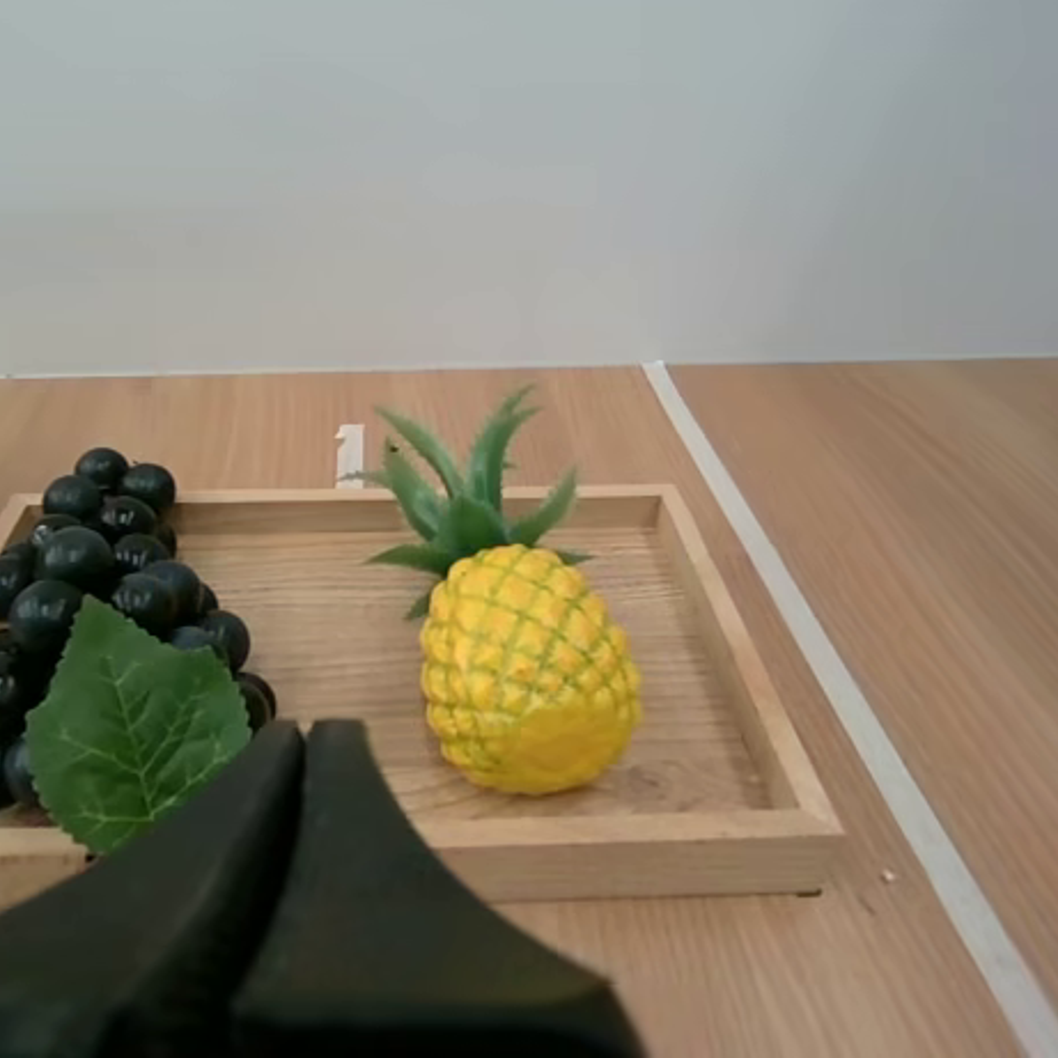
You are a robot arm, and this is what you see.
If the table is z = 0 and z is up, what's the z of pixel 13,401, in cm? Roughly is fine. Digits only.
0
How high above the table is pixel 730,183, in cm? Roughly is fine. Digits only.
10
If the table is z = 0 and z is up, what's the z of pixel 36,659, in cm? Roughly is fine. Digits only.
5
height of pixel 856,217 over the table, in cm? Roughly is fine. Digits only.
8
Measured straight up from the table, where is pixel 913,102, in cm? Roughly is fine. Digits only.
13
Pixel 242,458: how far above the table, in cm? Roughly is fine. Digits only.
0
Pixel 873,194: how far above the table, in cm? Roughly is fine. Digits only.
9
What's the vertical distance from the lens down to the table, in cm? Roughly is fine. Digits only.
22
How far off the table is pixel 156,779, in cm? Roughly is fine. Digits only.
4
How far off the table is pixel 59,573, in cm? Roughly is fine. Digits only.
6
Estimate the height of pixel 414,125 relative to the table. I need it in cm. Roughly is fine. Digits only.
12
